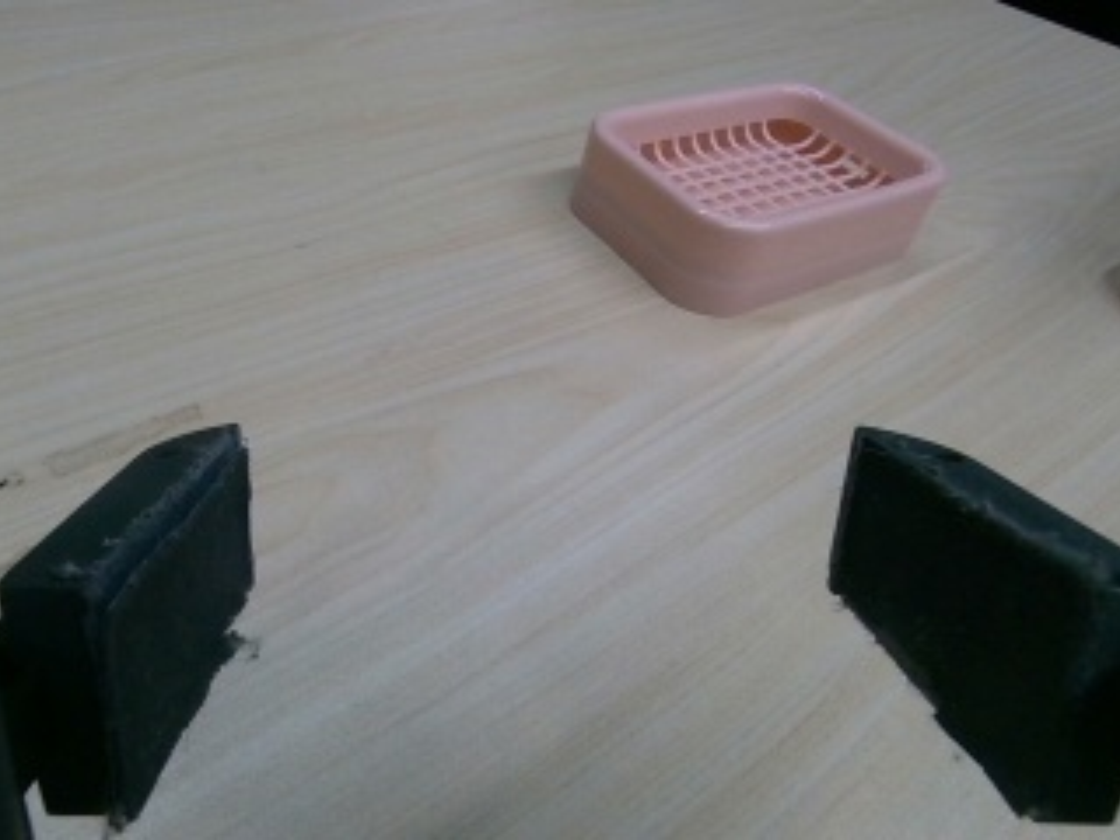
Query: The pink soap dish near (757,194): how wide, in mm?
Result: Around 130 millimetres.
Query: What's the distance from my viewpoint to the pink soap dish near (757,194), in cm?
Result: Around 28.3 centimetres.
